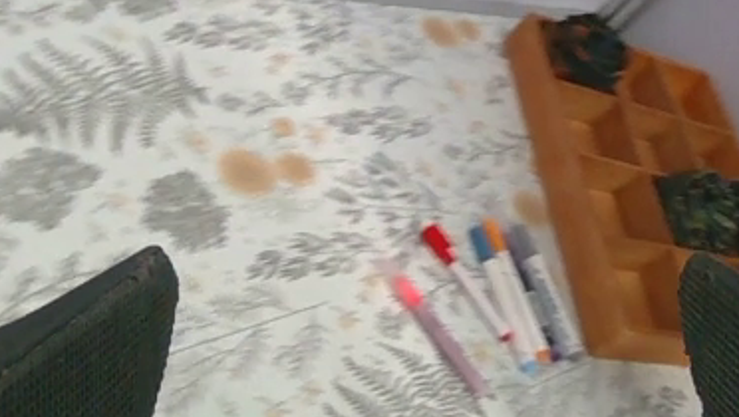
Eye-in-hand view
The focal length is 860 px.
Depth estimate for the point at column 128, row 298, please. The camera is 129 mm from the point at column 128, row 298.
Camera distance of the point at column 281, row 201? The camera is 621 mm from the point at column 281, row 201.
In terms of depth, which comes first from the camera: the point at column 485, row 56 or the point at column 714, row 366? Pretty sure it's the point at column 714, row 366.
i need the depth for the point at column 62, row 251 525 mm.
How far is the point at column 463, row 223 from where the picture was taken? The camera is 696 mm from the point at column 463, row 223.
